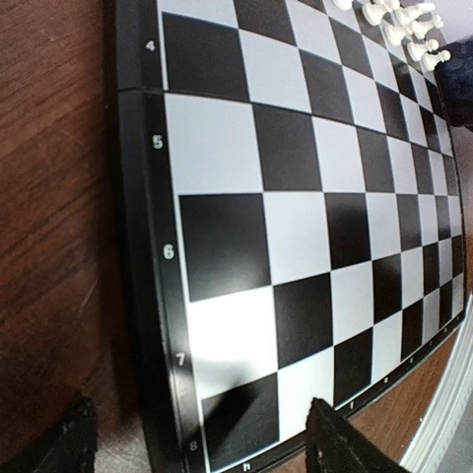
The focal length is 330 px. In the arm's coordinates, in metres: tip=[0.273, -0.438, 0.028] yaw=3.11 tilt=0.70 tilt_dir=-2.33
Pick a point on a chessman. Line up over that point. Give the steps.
Chessman: pixel (408, 27)
Spot straight below the gripper: (197, 414)
Offset right in the picture ≈ 0.167 m
Offset up in the picture ≈ 0.222 m
Picture right, in the arm's axes = (cos(yaw), sin(yaw)) = (cos(3.11), sin(3.11)) = (-1.000, 0.032)
Picture up, in the arm's axes = (-sin(yaw), cos(yaw)) = (-0.032, -1.000)
Move = offset right × picture right + offset up × picture up = 0.167 × (-1.000, 0.032) + 0.222 × (-0.032, -1.000) = (-0.174, -0.217) m
Target = tip + move = (0.273, -0.438) + (-0.174, -0.217) = (0.099, -0.655) m
Distance to move = √((-0.174)² + (-0.217)²) = 0.278 m
Lined up before the move (within 0.02 m)? 0.278 ≥ 0.02, so no
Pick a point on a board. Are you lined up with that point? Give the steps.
Board: pixel (294, 231)
Spot straight below the gripper: (197, 414)
Offset right in the picture ≈ 0.037 m
Offset up in the picture ≈ 0.059 m
Picture right, in the arm's axes = (cos(yaw), sin(yaw)) = (cos(3.11), sin(3.11)) = (-1.000, 0.032)
Picture up, in the arm's axes = (-sin(yaw), cos(yaw)) = (-0.032, -1.000)
Move = offset right × picture right + offset up × picture up = 0.037 × (-1.000, 0.032) + 0.059 × (-0.032, -1.000) = (-0.039, -0.058) m
Target = tip + move = (0.273, -0.438) + (-0.039, -0.058) = (0.234, -0.496) m
Distance to move = √((-0.039)² + (-0.058)²) = 0.070 m
Lined up (within 0.02 m)? 0.070 ≥ 0.02, so no
